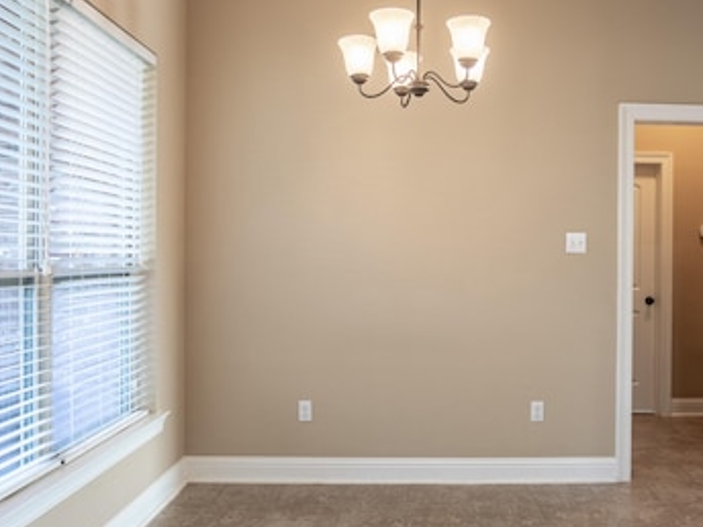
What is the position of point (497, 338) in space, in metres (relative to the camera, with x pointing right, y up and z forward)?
(0.85, -0.43, 3.47)

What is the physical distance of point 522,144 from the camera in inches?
135

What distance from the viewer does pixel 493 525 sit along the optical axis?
2891mm

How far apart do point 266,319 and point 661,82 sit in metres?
2.62

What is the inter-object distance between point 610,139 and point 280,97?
1.88 metres

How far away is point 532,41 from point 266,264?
196 cm

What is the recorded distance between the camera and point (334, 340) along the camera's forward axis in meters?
3.56

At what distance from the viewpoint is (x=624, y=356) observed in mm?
3386

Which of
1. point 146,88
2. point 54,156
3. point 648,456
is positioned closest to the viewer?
point 54,156

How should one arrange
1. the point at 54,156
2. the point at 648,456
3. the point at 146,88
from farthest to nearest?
the point at 648,456 → the point at 146,88 → the point at 54,156

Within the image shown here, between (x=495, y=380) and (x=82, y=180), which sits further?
(x=495, y=380)

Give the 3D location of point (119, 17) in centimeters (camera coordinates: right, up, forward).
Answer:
(-98, 106, 283)

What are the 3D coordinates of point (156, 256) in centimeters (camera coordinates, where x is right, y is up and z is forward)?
(-94, 3, 319)

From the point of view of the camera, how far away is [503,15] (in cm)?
344

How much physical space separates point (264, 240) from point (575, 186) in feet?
5.85

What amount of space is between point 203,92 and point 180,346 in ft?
4.63

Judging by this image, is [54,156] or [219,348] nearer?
[54,156]

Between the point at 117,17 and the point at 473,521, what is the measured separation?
9.16 ft

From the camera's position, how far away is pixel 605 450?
3.41m

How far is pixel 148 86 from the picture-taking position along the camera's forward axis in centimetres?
317

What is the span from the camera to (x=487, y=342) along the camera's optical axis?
348 centimetres

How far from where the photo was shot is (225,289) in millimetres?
3605
